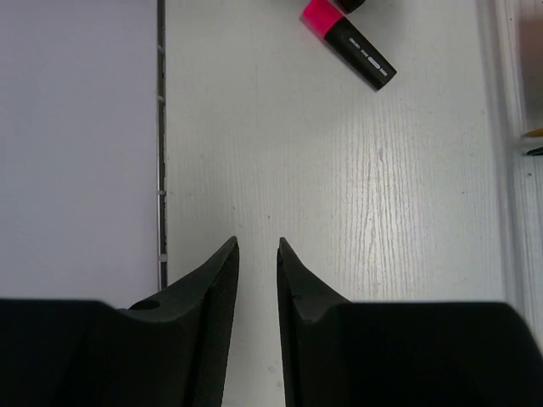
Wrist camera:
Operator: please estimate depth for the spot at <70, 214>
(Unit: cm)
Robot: Close to 33.5 centimetres.
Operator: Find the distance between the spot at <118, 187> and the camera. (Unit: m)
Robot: Roughly 0.332 metres.
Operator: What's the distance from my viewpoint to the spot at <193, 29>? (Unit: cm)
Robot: The camera is 33.5 centimetres from the spot at <193, 29>.
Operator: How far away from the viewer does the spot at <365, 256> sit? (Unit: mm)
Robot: Roughly 309 millimetres from the viewpoint.
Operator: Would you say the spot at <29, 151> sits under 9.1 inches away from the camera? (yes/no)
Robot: No.
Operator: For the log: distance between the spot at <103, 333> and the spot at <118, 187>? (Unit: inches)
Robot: Estimated: 12.7 inches.
